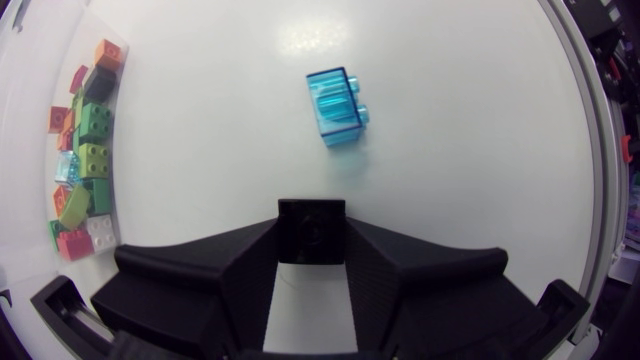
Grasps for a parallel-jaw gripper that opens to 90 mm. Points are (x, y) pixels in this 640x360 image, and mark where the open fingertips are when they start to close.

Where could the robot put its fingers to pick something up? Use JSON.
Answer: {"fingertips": [[299, 122], [379, 104]]}

